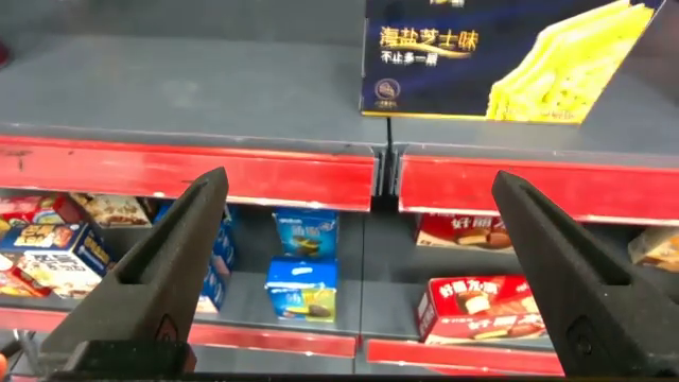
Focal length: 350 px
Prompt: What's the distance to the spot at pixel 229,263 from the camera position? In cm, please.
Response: ~60 centimeters.

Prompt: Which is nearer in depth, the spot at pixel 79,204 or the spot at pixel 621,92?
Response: The spot at pixel 621,92.

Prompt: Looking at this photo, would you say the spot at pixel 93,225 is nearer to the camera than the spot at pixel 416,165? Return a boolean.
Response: False

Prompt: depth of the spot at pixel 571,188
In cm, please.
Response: ~24 centimeters.

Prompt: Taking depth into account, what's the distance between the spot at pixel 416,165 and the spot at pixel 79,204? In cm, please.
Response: ~67 centimeters.

